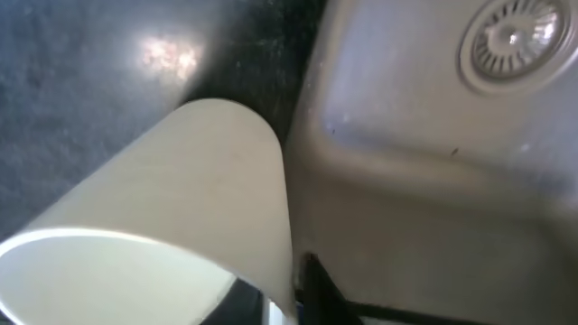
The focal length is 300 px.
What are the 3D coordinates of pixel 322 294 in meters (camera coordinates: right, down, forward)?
(0.008, 0.029, 0.067)

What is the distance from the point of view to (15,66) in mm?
125

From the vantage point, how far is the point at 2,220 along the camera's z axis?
0.19 meters

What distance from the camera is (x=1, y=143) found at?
0.494 feet

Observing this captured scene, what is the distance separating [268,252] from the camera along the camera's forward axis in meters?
0.08

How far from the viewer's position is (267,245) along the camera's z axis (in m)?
0.08

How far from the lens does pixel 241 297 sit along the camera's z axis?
0.07 m

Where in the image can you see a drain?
(515, 36)

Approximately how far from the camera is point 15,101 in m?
0.14

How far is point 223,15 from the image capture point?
11.2 cm
